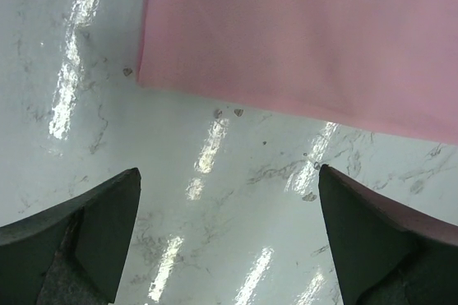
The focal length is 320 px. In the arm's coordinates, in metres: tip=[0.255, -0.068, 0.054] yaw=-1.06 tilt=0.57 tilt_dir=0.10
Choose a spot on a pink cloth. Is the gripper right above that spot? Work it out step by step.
Pink cloth: pixel (363, 32)
Where the gripper would land: (209, 141)
Offset right in the picture ≈ 0.092 m
Offset up in the picture ≈ 0.060 m
Picture right, in the arm's axes = (cos(yaw), sin(yaw)) = (cos(-1.06), sin(-1.06)) = (0.489, -0.872)
Picture up, in the arm's axes = (-sin(yaw), cos(yaw)) = (0.872, 0.489)
Move = offset right × picture right + offset up × picture up = 0.092 × (0.489, -0.872) + 0.060 × (0.872, 0.489) = (0.097, -0.051) m
Goal = tip + move = (0.255, -0.068) + (0.097, -0.051) = (0.352, -0.119) m
Length of the move = √(0.097² + (-0.051)²) = 0.110 m
Lined up (within 0.02 m)? 0.110 ≥ 0.02, so no
